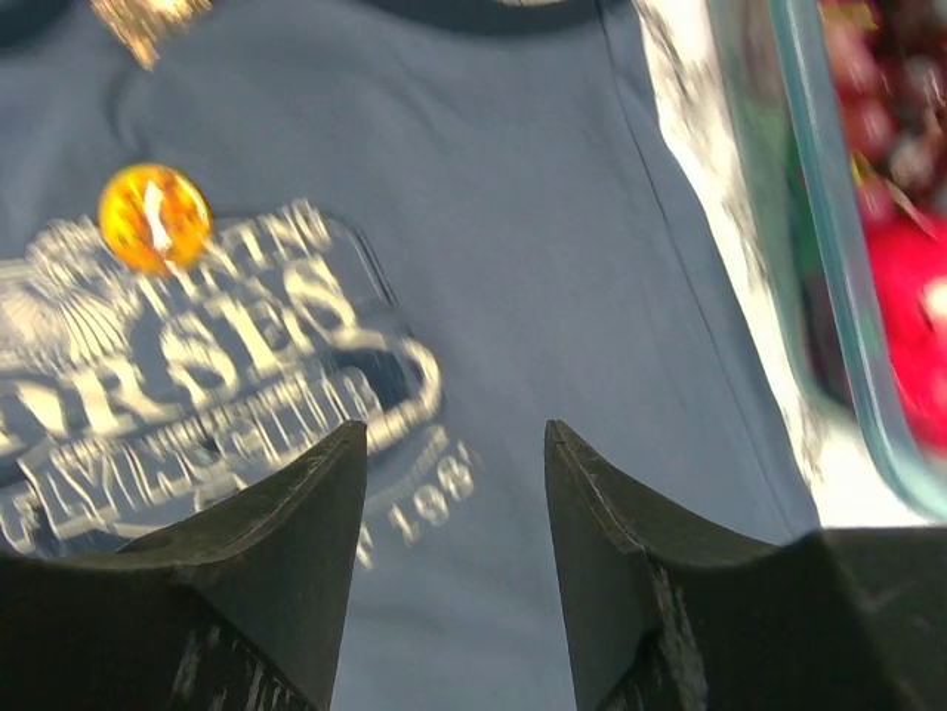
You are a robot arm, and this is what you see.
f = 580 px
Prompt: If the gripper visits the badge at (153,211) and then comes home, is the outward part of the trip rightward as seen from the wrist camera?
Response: No.

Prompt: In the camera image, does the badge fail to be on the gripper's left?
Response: No.

